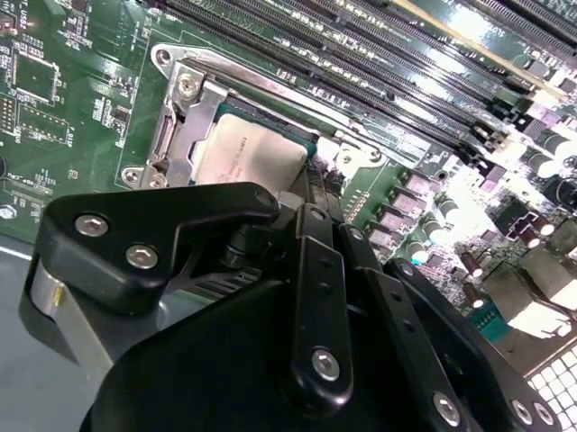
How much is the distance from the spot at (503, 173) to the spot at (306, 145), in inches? Just about 3.1 inches.
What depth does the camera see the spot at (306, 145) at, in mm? Its depth is about 146 millimetres.
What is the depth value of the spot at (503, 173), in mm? The depth is 138 millimetres.
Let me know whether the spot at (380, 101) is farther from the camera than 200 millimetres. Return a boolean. false
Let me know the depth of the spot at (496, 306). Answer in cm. Approximately 19.3 centimetres.
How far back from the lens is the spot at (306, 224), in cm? Looks like 11.0 centimetres.
